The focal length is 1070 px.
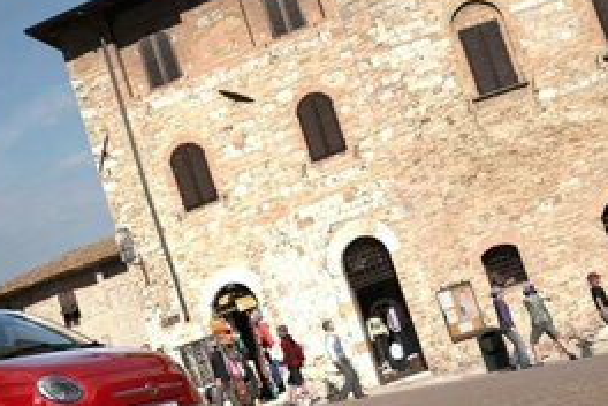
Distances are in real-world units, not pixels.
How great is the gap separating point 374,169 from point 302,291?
123 inches

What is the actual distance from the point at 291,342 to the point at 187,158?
5.73 metres

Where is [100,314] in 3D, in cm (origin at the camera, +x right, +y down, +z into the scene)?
(-647, 356, 3404)

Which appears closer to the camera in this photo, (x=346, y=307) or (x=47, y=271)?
(x=346, y=307)

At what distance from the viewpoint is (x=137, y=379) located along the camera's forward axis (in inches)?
307

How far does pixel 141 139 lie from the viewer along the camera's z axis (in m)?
25.2

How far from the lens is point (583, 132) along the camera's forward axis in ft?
73.3

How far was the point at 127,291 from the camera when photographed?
111 ft

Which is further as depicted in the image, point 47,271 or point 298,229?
point 47,271

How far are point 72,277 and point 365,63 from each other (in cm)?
1532

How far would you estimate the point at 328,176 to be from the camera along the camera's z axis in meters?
23.6

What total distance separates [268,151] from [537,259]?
21.2ft

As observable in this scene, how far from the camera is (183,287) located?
81.2 feet

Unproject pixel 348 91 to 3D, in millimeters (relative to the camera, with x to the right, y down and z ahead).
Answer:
(990, -2450, 23621)

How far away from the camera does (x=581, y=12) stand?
22.8 meters

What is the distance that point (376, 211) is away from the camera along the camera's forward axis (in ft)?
75.8

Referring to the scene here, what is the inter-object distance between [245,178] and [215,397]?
493cm

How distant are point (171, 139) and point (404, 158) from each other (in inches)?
222

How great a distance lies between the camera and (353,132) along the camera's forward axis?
23507 millimetres

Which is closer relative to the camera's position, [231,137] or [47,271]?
[231,137]

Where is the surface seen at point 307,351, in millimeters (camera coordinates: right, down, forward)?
(76, 3284, 23540)
